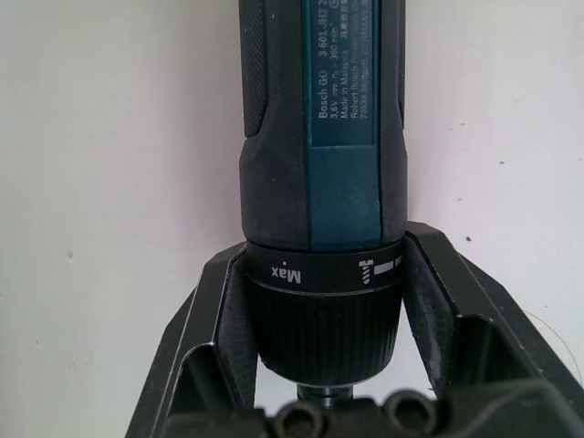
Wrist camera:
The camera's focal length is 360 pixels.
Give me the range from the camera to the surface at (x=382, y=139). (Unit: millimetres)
70 mm
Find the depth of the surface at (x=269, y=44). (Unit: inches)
3 in
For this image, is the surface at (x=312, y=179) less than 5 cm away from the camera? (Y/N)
N
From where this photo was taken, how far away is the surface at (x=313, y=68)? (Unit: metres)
0.07 m
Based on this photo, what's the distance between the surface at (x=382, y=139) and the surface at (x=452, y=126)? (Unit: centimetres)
4 cm
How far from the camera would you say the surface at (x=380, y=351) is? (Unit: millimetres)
84 mm
